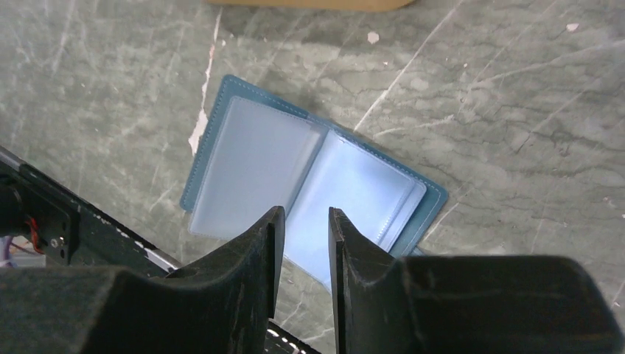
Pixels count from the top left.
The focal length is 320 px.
How far off is the spot at pixel x=502, y=195 from the spot at pixel x=112, y=217? I need it in cm.

about 34 centimeters

Quick one: depth of the spot at pixel x=554, y=84? I need it in cm.

about 16 centimeters

depth from camera for the spot at pixel x=502, y=195
I need it in cm.

about 18 centimeters

Let me know the depth of the spot at pixel x=518, y=184. I need it in cm.

about 17 centimeters

Range to the spot at pixel x=112, y=217? I need it in cm.

about 32 centimeters

Please identify which of the spot at pixel x=184, y=232 and the spot at pixel x=191, y=28 is nearest the camera.

the spot at pixel x=191, y=28

